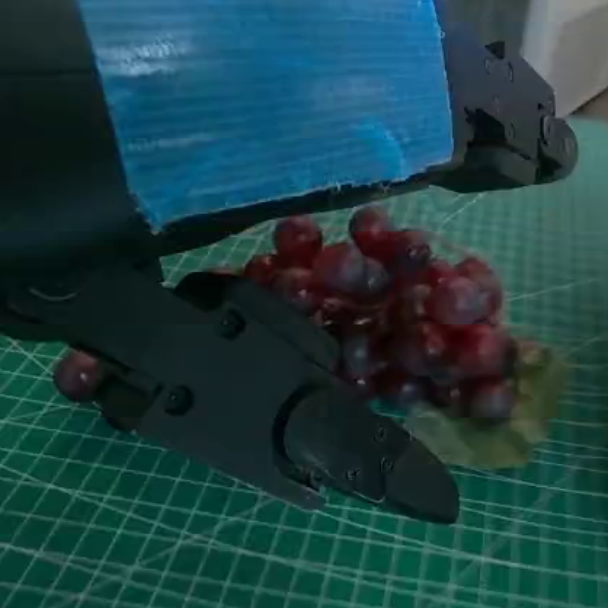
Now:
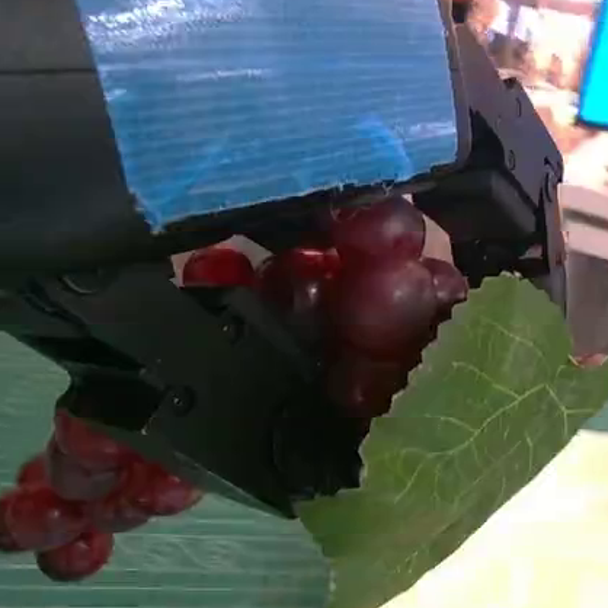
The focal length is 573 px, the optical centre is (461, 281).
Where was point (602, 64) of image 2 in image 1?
out of view
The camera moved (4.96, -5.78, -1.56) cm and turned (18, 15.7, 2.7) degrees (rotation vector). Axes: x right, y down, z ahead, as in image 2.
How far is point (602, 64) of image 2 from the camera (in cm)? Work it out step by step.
Same point in image 1: out of view, so can't triangulate
Depth by eye: about 122.7 cm
